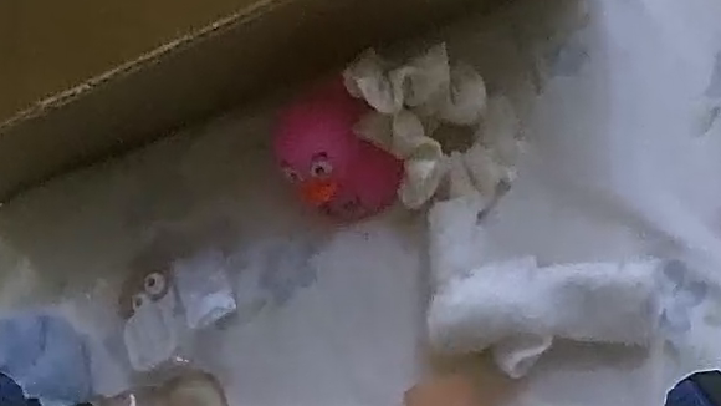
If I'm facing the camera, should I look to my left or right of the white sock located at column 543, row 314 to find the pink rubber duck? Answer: right
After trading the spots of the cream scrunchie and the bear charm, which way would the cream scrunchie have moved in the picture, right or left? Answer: left
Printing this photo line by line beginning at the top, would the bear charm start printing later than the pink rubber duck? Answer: yes
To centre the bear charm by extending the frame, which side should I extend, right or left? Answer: left
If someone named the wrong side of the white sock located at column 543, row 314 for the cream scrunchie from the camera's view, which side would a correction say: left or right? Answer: left
